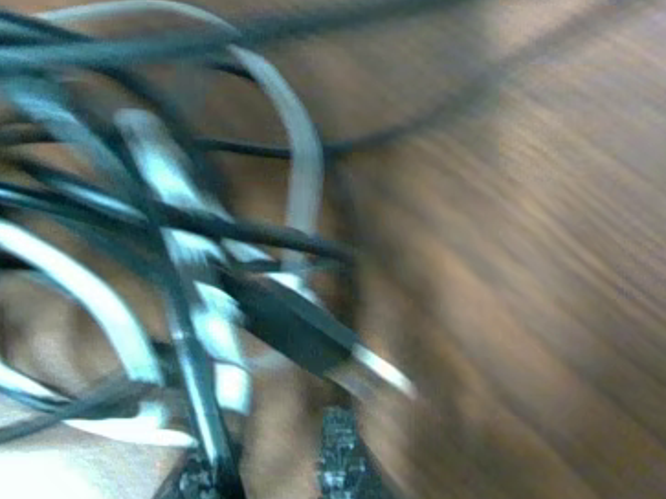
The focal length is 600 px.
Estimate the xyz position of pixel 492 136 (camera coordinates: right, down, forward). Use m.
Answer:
(0.062, -0.045, 0.248)

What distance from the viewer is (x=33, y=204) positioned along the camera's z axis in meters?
0.122

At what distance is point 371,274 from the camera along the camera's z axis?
21.9 centimetres

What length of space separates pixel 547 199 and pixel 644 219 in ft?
0.121

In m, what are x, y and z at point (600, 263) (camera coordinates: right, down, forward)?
(0.097, 0.005, 0.231)

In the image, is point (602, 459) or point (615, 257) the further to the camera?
point (615, 257)

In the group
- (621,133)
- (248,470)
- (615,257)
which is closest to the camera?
(248,470)

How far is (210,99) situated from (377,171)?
0.074 meters

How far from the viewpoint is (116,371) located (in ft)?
0.636

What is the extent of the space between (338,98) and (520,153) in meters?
0.075

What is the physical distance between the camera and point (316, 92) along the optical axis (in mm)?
248

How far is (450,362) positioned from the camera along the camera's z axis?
210mm

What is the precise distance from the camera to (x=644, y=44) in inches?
10.84

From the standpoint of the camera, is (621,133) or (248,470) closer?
(248,470)

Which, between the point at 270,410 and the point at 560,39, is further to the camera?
the point at 560,39

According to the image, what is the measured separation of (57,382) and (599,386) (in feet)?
0.605

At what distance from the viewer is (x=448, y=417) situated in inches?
7.96

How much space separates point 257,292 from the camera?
0.479ft

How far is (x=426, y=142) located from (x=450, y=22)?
6.3 centimetres

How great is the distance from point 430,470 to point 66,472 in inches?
4.63

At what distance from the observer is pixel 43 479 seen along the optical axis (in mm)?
178

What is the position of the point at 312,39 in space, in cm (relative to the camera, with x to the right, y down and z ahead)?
(-0.9, -9.0, 25.9)

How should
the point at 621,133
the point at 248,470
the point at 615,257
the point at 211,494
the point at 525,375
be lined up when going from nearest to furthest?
1. the point at 211,494
2. the point at 248,470
3. the point at 525,375
4. the point at 615,257
5. the point at 621,133
